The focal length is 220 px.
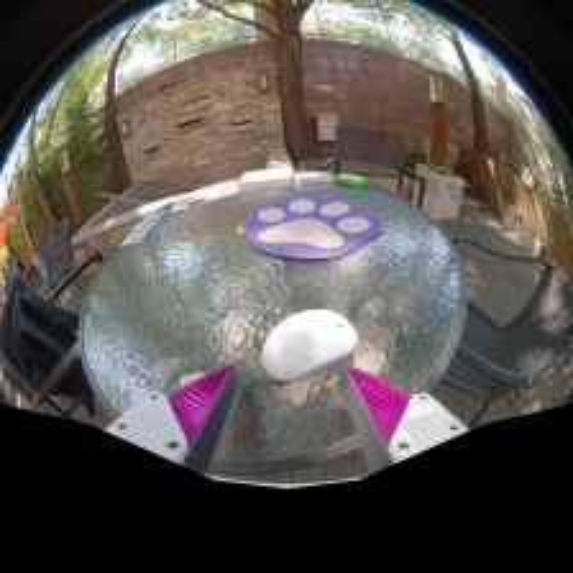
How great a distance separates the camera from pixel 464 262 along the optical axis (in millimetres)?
1382

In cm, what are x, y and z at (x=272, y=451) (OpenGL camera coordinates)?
(-1.2, -14.2, -15.2)

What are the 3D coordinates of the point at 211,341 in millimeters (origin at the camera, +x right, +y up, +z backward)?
(-88, -65, -244)

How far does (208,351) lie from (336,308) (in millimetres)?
157

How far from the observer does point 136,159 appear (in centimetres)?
254.5

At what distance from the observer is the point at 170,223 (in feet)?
1.650

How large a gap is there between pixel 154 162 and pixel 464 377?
407.7 cm

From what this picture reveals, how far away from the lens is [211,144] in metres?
2.630

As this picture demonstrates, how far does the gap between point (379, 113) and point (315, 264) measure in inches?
146.80

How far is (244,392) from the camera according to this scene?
197 mm

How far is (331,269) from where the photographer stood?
314mm

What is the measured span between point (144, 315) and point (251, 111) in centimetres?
320.2

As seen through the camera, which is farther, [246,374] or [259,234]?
[259,234]

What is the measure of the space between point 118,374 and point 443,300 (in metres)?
0.441

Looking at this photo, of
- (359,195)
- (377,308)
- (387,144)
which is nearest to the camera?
(377,308)

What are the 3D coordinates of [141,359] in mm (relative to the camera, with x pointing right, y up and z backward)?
(-182, -93, -226)

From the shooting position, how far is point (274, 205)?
1.591ft

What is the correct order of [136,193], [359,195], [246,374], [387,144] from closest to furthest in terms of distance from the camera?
[246,374] → [359,195] → [387,144] → [136,193]

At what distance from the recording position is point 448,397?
78.5 cm

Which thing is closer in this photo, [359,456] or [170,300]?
[170,300]

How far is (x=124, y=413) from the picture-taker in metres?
0.168

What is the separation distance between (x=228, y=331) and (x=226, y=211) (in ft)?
1.144

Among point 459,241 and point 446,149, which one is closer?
point 459,241
